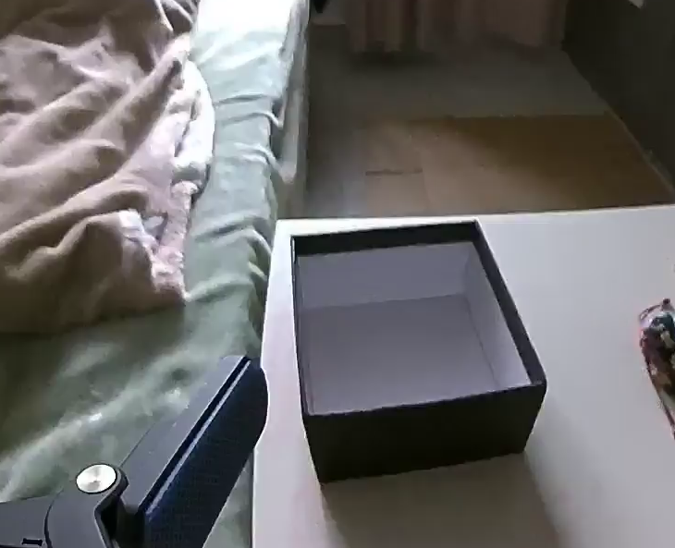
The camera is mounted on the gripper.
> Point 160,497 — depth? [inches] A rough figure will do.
3in
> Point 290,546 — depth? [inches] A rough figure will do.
9in
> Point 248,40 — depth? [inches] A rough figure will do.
27in
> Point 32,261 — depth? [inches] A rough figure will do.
13in
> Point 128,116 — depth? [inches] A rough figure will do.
18in
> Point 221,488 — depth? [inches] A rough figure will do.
4in
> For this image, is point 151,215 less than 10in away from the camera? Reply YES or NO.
NO
